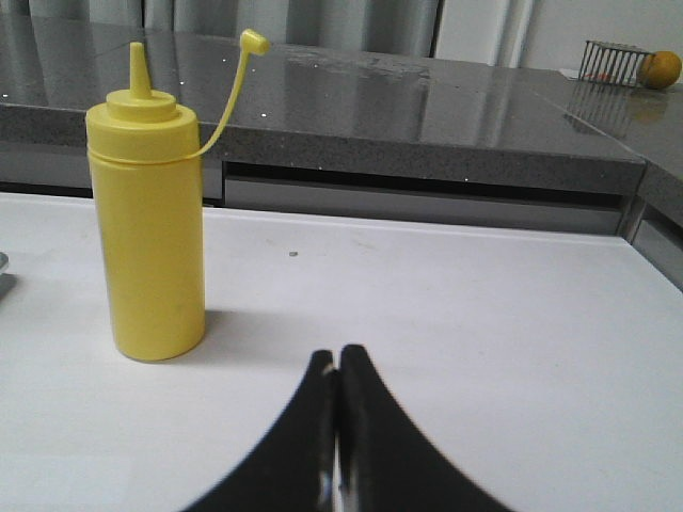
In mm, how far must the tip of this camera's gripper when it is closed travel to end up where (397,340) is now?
298

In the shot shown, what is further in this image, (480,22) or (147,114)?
(480,22)

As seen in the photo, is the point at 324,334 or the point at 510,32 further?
the point at 510,32

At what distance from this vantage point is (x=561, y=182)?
574 millimetres

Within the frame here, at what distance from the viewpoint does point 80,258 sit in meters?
0.464

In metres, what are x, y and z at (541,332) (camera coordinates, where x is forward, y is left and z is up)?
(0.435, -0.167, -0.073)

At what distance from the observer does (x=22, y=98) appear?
53.8 cm

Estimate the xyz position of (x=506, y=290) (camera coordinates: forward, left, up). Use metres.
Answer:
(0.487, -0.155, -0.043)

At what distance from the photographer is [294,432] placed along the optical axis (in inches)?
3.26

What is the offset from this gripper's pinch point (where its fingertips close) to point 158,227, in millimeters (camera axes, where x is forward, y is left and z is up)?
(196, 109, 41)

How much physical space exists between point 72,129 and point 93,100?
49 millimetres

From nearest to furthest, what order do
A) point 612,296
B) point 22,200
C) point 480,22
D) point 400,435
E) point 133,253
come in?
point 400,435 < point 133,253 < point 612,296 < point 22,200 < point 480,22

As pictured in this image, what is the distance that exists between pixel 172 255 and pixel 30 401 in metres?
0.122

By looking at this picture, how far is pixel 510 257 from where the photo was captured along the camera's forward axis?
543mm

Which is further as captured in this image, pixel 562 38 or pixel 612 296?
pixel 562 38

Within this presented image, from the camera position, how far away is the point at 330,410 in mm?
91

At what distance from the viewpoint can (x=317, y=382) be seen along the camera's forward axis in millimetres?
102

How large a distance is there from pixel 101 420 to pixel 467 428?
0.225 meters

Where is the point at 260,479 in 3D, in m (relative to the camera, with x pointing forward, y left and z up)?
(0.070, 0.010, -0.031)

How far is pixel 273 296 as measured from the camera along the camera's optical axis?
0.445 metres

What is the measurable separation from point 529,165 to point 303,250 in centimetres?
25.9

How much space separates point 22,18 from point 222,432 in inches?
39.71

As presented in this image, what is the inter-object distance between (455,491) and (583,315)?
1.461 ft

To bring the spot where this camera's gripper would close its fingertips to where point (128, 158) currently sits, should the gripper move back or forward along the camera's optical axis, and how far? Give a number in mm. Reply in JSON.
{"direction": "forward", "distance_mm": 173}

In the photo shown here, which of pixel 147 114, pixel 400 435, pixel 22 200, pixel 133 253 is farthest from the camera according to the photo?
pixel 22 200

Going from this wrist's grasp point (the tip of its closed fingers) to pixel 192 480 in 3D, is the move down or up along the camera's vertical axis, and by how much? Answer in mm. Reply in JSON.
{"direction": "down", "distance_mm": 96}

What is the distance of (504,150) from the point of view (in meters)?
0.555
